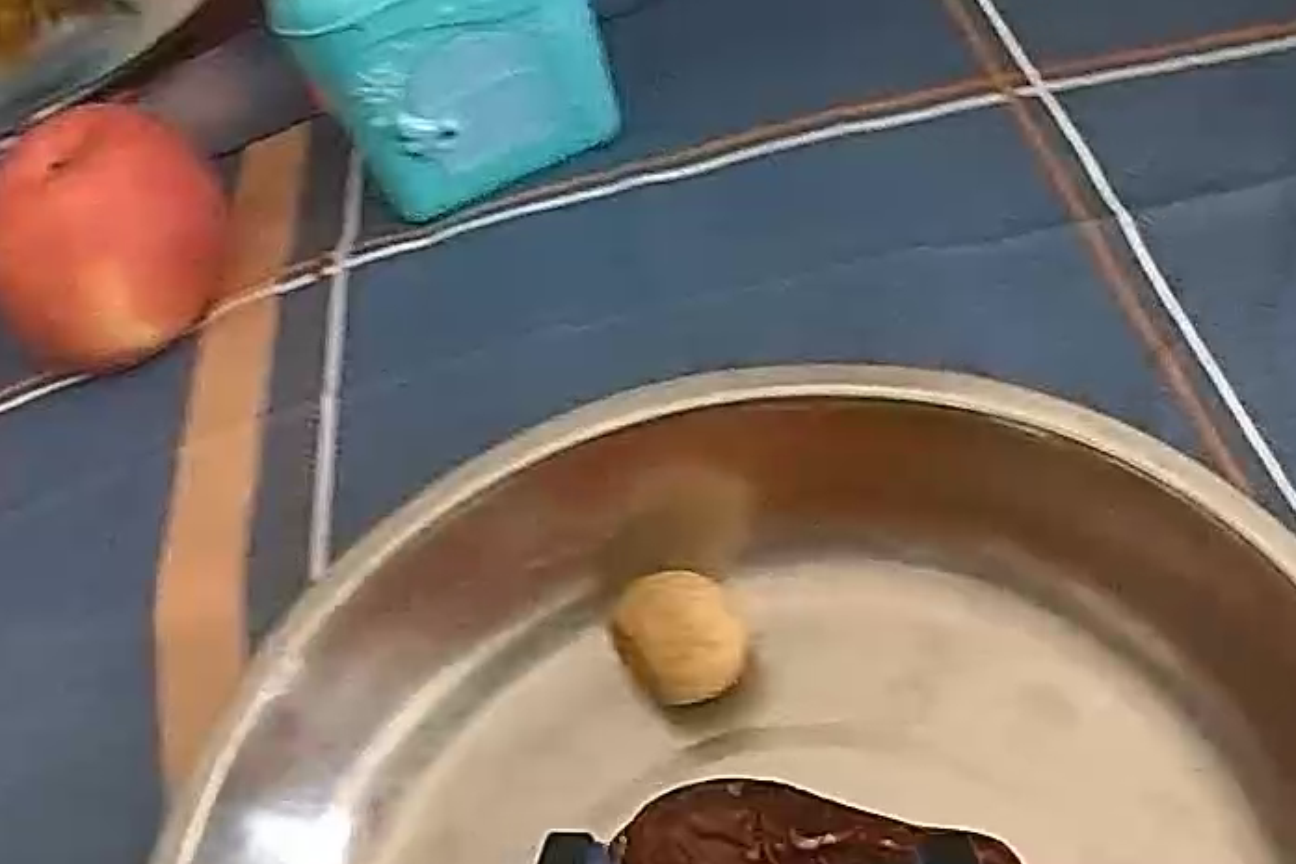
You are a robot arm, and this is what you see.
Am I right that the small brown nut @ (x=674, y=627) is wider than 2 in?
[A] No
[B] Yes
[A] No
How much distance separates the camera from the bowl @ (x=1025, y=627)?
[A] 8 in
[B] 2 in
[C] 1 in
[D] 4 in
[A] 8 in
